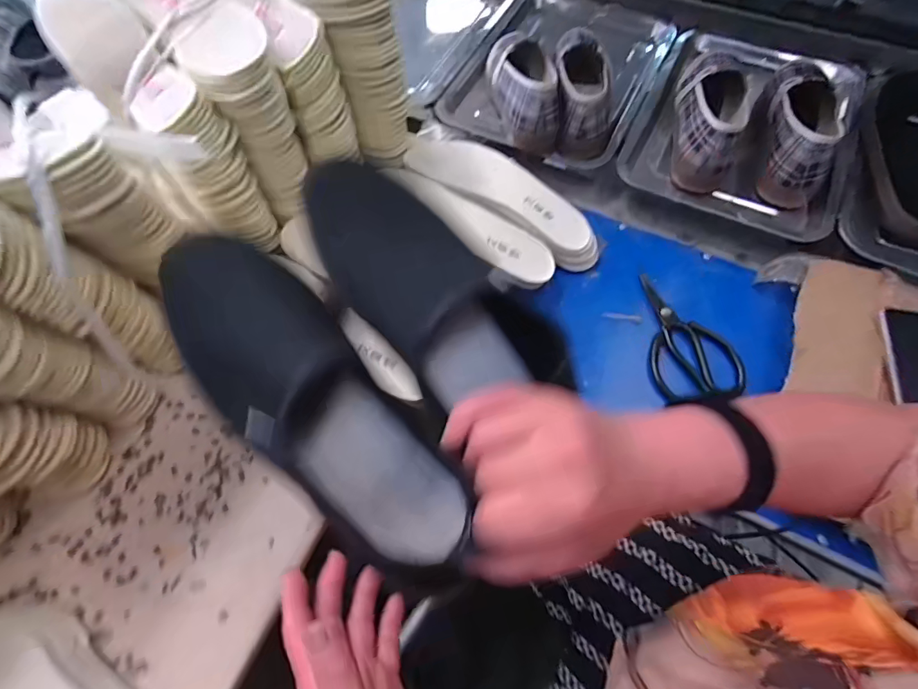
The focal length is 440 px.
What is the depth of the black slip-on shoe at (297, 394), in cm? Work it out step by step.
Edges: (175, 243), (457, 583)
Real size parallel to the image plane ≈ 24.2 cm
Size in pixels = √((457 - 175)² + (583 - 243)²) = 442 px
Distance = focal length · real size / size in pixels = 440 · 24.2 / 442 = 24.1 cm
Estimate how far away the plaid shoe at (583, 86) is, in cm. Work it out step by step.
Edges: (581, 27), (586, 160)
Real size parallel to the image plane ≈ 19.0 cm
Size in pixels = √((586 - 581)² + (160 - 27)²) = 133 px
Distance = focal length · real size / size in pixels = 440 · 19.0 / 133 = 62.9 cm
